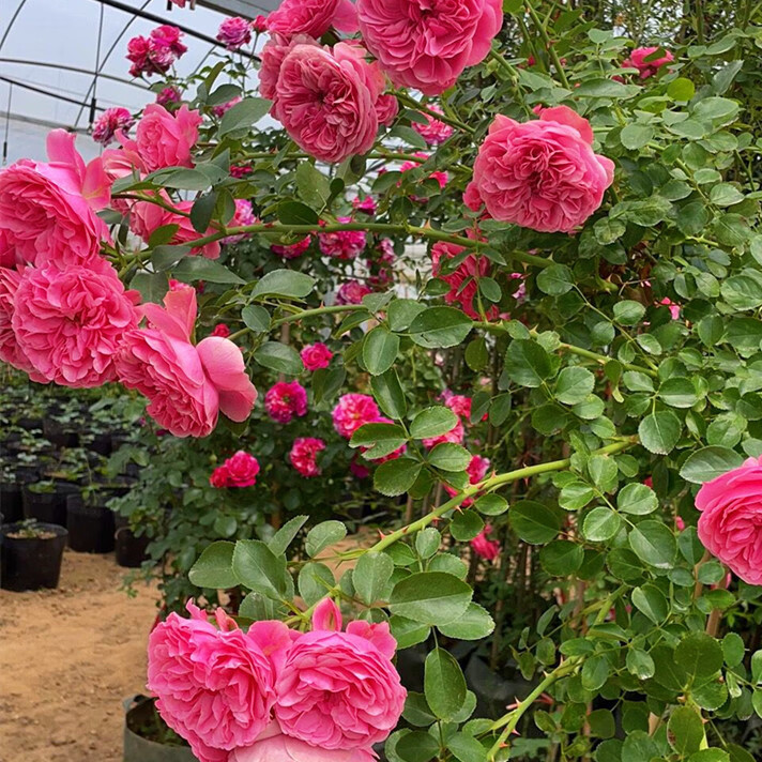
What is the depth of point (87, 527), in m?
4.83
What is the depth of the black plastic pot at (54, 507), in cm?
498.8
